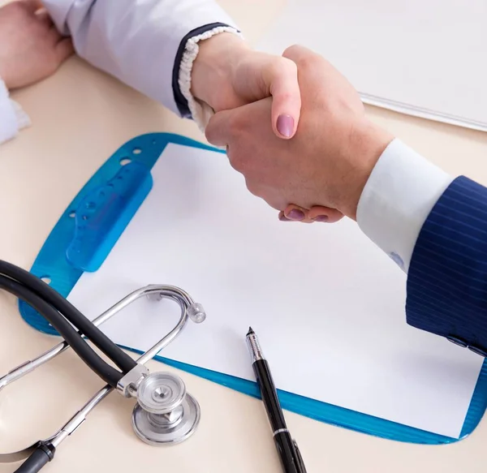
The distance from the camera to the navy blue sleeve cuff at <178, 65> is 77.2 centimeters.
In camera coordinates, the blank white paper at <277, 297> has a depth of 67.2 centimeters.
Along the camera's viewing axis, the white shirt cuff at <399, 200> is 62.4 centimeters out.
